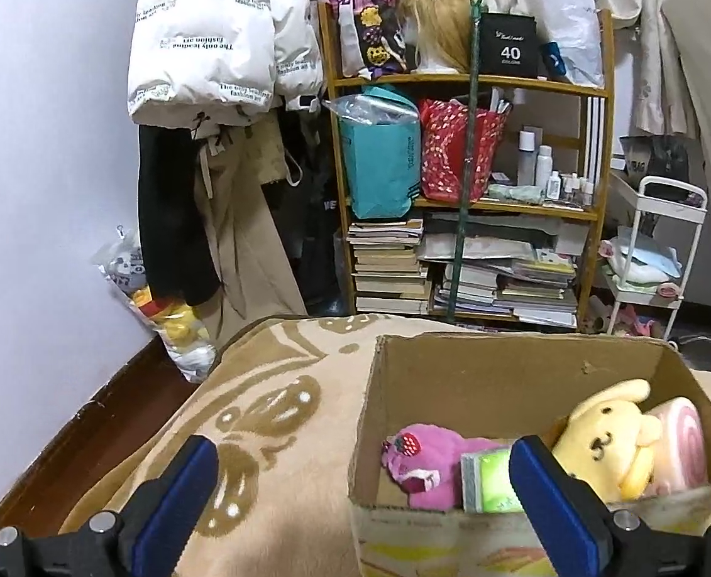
Ranking the surface at x=188, y=215 and the surface at x=536, y=118 by distance from the camera, which comes out farther?
surface at x=536, y=118
Determine whether the surface at x=655, y=159 or the surface at x=473, y=206 is closer to the camera.
surface at x=655, y=159
Need depth of the surface at x=109, y=433 from the camera. (Unit: metres) Just the number.
0.938
In the actual world, the surface at x=188, y=215 is how far from the surface at x=473, y=206? (Unit: metres) Just the number.
0.695
distance from camera to the surface at x=659, y=416? (Unit: metres) Just the number.
0.180
depth from camera for the surface at x=413, y=100
(Unit: metres) Just the number.
0.879
Report the point-to-point distance between the surface at x=536, y=118 and the surface at x=413, y=100. (Unit: metres) Just the number.
0.420
